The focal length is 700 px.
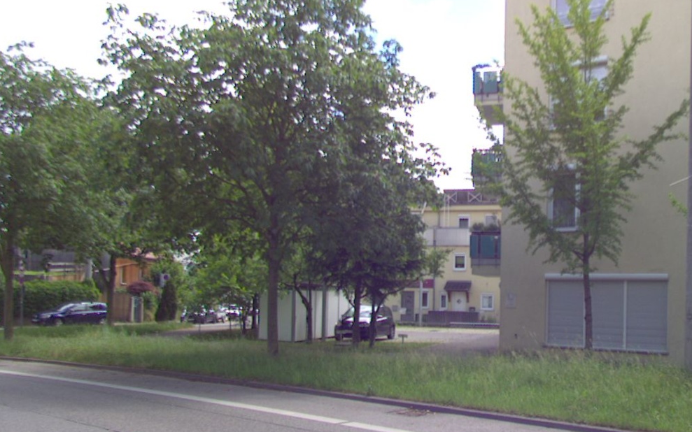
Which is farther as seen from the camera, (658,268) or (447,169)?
(658,268)

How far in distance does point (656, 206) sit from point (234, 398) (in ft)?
40.1

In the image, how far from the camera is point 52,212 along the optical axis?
906 inches

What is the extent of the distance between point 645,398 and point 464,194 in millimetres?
44237

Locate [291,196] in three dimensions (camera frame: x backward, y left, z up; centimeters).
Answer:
(-1466, 106, 37)

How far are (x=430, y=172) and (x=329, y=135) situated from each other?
1959 mm

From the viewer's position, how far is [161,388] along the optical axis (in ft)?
41.9

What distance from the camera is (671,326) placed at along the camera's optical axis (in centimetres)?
1697

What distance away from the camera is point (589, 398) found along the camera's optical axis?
359 inches

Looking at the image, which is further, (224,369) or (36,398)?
(224,369)

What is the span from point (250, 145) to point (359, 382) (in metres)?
4.40

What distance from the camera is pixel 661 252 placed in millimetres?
17372

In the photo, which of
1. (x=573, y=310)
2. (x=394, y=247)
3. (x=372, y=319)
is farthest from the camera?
(x=372, y=319)

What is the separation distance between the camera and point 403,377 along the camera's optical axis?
38.6ft

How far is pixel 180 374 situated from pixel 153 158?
4.20 metres

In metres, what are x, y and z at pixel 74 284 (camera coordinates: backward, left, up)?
(-44.81, 16.16, -4.12)

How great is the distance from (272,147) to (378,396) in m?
5.75

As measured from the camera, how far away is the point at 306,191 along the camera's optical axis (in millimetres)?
16256

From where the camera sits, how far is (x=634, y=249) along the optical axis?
58.5 feet

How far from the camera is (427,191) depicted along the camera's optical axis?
44.0 feet

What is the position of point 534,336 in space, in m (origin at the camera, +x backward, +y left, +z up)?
(-19.55, -5.48, -3.39)

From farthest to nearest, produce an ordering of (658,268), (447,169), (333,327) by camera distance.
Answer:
1. (333,327)
2. (658,268)
3. (447,169)
